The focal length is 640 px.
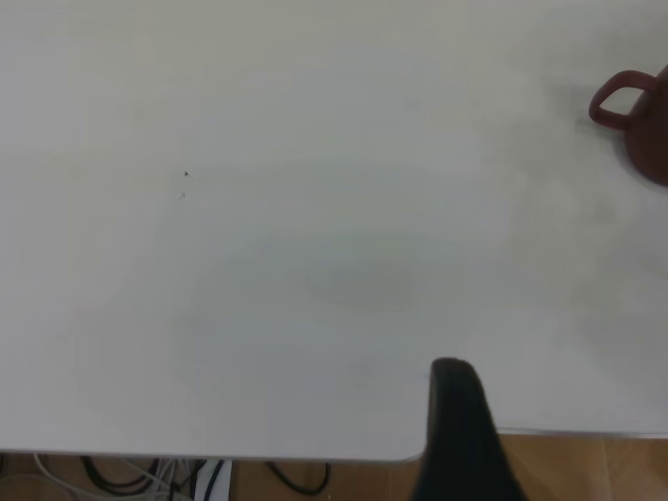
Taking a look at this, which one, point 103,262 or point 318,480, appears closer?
point 103,262

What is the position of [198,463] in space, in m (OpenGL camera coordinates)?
(-0.323, -0.468, -1.461)

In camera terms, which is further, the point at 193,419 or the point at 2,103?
the point at 2,103

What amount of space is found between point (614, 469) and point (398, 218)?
1.131 meters

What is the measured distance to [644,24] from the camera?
0.625 m

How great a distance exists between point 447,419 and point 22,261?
1.678 feet

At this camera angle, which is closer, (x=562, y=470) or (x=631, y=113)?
(x=631, y=113)

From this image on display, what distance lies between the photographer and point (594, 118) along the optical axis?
0.563 metres

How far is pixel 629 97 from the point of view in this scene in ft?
1.934

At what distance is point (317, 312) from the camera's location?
50.9 centimetres

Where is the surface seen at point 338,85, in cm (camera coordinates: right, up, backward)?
(-0.2, 16.2, -59.9)

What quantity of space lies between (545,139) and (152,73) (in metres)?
0.366

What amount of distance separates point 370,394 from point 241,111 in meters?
0.284

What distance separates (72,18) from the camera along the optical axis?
2.075 ft

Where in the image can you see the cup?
(639, 116)

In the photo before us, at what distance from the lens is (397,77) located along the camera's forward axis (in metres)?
0.601

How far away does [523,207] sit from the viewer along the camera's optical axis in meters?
0.546

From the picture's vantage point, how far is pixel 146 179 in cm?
55.9
